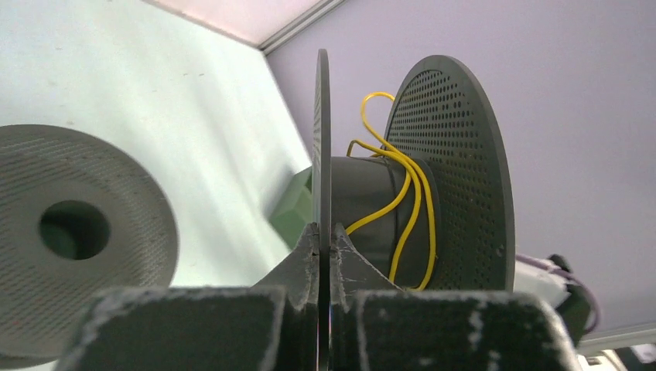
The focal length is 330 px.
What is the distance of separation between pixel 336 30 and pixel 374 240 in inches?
33.66

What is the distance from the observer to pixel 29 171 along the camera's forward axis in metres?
0.27

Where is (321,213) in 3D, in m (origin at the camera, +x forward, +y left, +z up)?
(0.115, 0.003, -0.010)

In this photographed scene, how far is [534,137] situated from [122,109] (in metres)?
0.82

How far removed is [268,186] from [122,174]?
35.4 centimetres

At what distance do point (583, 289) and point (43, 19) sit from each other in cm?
79.5

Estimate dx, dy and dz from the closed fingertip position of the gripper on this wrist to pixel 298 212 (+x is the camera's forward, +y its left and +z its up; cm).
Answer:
(47.0, 5.7, -3.0)

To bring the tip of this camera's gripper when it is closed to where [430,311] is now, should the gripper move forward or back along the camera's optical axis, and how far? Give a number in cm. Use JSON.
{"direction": "back", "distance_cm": 11.7}

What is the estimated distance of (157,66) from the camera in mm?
548

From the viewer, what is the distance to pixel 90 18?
46.9 centimetres

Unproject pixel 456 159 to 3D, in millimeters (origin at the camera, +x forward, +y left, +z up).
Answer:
(151, -57, 12)

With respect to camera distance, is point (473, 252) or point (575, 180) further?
point (575, 180)

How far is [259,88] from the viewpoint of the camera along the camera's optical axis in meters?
0.83

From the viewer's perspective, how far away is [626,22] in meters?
0.68

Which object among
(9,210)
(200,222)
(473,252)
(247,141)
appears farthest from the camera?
(247,141)

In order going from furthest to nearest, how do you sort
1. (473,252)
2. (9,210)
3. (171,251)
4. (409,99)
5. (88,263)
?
(171,251), (88,263), (9,210), (409,99), (473,252)

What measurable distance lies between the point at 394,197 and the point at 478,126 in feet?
0.19

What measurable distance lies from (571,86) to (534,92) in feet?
0.23

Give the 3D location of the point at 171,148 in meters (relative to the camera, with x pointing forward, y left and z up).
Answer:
(0.503, 0.242, 0.057)

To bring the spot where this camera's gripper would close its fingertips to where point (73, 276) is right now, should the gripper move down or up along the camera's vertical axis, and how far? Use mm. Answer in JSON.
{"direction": "down", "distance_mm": 55}

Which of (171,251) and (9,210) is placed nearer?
(9,210)

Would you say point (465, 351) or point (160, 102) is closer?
point (465, 351)

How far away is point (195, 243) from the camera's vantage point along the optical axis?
468 mm

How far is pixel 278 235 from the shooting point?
64.7 cm

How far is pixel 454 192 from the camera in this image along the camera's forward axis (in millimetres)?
152

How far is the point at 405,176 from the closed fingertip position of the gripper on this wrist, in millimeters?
58

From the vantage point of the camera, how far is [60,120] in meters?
0.38
